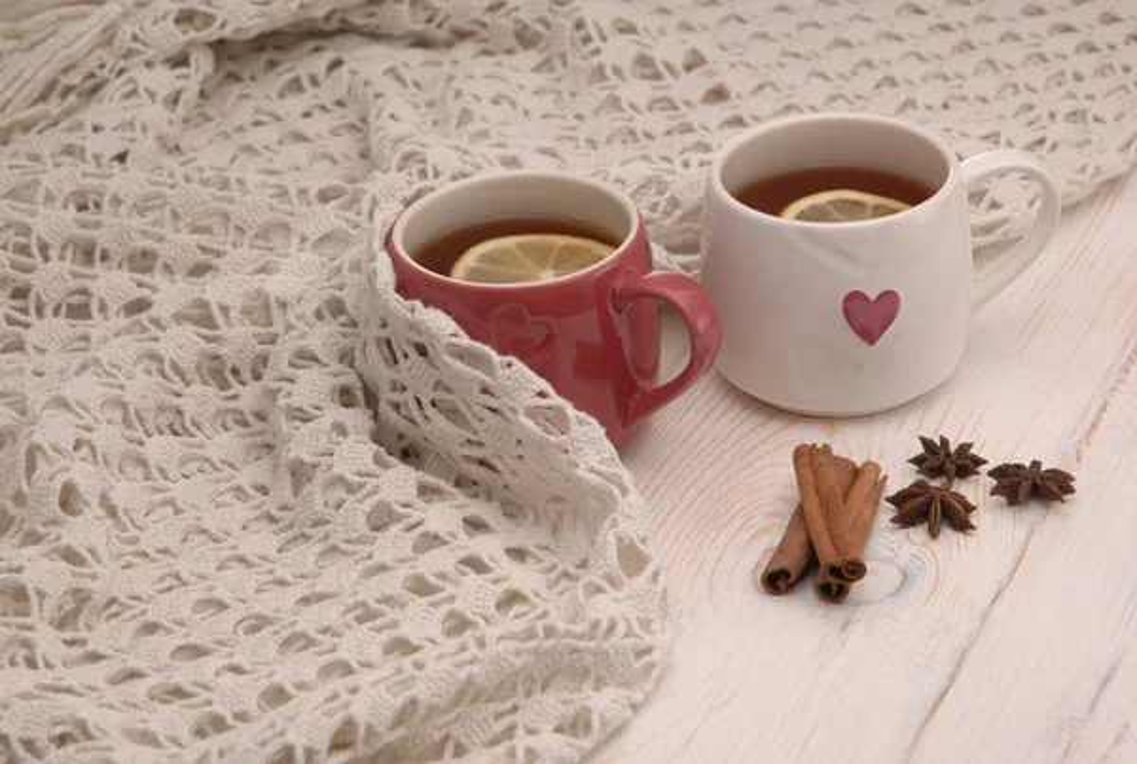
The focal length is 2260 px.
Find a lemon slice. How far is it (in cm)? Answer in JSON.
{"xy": [527, 258], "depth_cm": 80.4}
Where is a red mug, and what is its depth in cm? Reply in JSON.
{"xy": [569, 308], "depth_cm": 77.2}
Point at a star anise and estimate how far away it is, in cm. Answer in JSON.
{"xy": [931, 507], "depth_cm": 77.1}
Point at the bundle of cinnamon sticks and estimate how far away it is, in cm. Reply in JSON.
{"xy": [827, 524], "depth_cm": 76.3}
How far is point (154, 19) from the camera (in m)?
0.967
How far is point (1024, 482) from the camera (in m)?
0.776
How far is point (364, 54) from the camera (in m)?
1.012
